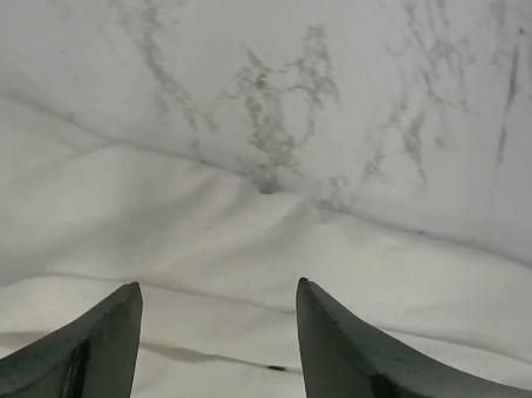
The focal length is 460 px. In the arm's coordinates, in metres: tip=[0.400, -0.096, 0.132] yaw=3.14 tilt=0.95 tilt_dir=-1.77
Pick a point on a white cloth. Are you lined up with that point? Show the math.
White cloth: pixel (43, 214)
Spot straight below the gripper: (165, 277)
Gap right in the image ≈ -0.066 m
Gap up in the image ≈ 0.035 m
Image right, in the arm's axes = (cos(yaw), sin(yaw)) = (cos(3.14), sin(3.14)) = (-1.000, 0.002)
Image up, in the arm's axes = (-sin(yaw), cos(yaw)) = (-0.002, -1.000)
Move = gap right × image right + gap up × image up = -0.066 × (-1.000, 0.002) + 0.035 × (-0.002, -1.000) = (0.066, -0.035) m
New position = tip + move = (0.400, -0.096) + (0.066, -0.035) = (0.466, -0.131) m
Length of the move = √(0.066² + (-0.035)²) = 0.075 m
Lined up (within 0.02 m)? 0.075 ≥ 0.02, so no
